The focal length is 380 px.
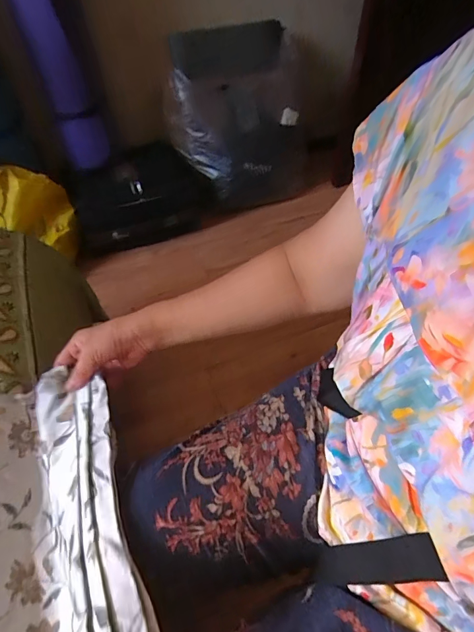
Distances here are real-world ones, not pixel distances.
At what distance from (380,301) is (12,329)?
0.51 meters

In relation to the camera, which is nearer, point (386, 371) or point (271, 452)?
point (386, 371)

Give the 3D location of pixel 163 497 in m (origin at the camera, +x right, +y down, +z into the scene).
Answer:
(-0.069, 0.171, 0.353)

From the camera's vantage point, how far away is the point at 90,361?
0.46 meters

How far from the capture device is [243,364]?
1.10 meters

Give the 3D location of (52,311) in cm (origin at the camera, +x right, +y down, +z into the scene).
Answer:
(-41.0, -1.1, 83.5)

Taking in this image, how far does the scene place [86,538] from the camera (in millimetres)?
330

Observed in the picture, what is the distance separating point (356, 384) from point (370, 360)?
0.082 feet

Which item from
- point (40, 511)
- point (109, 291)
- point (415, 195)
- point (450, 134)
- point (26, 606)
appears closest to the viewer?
point (450, 134)

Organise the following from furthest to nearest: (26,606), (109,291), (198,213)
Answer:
(198,213)
(109,291)
(26,606)

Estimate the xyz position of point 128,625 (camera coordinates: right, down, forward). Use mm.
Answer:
(-83, 236, 287)

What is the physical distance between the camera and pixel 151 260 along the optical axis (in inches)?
54.69

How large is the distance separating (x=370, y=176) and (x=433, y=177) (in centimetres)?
6.3

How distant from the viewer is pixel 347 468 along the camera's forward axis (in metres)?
0.36

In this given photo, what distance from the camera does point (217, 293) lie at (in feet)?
1.54

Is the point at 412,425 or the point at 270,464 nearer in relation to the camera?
the point at 412,425

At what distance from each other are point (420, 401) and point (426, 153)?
0.17 metres

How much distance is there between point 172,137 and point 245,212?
39.7 cm

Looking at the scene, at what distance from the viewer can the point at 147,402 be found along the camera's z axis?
1.02m

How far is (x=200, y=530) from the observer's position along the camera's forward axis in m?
0.34

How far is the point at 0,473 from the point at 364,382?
1.268ft

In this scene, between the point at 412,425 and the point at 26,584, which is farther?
the point at 26,584

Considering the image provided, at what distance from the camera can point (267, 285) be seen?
459 millimetres
